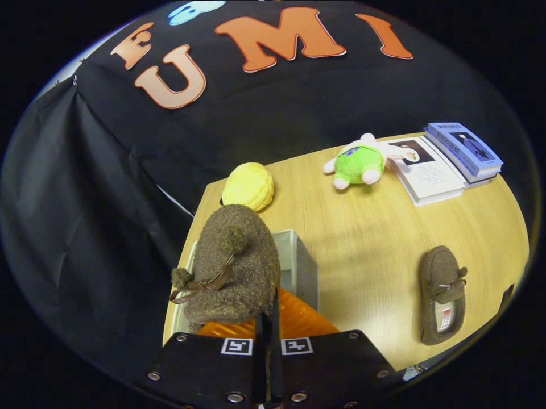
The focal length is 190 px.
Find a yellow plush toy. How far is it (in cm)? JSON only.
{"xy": [248, 186], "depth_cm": 48.9}
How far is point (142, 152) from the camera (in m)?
0.724
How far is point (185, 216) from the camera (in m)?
0.993
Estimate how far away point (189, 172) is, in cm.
86.3
